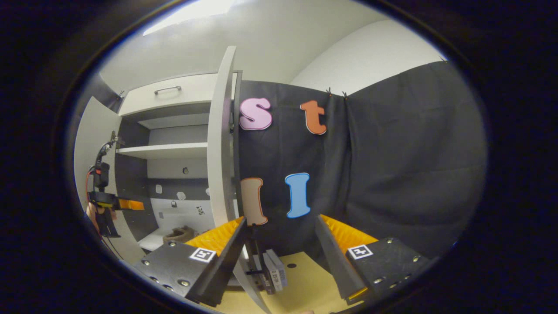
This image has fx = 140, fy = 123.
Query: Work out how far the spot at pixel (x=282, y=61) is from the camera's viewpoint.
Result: Roughly 2071 mm
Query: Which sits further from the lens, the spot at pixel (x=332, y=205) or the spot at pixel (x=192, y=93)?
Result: The spot at pixel (x=332, y=205)
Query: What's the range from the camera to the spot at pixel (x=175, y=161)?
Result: Roughly 563 mm
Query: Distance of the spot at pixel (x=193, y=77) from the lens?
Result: Roughly 368 mm
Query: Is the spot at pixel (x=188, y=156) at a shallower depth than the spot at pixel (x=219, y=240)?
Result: No
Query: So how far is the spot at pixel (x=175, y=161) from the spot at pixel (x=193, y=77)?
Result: Roughly 456 mm
